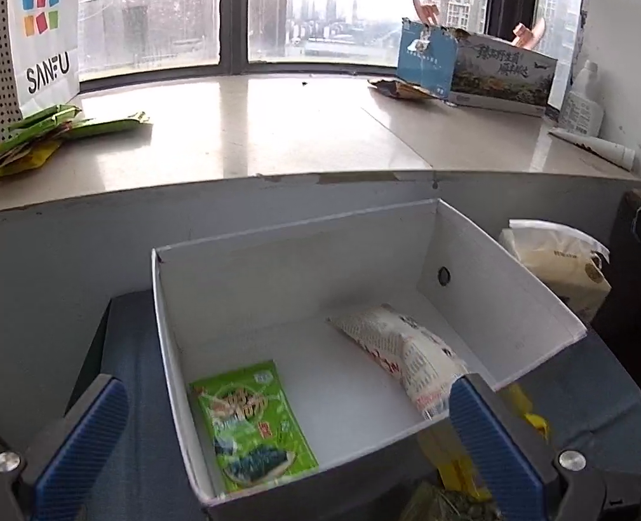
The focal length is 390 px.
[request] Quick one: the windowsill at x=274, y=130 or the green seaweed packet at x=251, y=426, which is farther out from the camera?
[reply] It would be the windowsill.
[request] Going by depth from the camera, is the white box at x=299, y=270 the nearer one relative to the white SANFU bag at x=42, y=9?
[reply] yes
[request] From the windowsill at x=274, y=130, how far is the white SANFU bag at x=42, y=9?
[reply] 50.8 centimetres
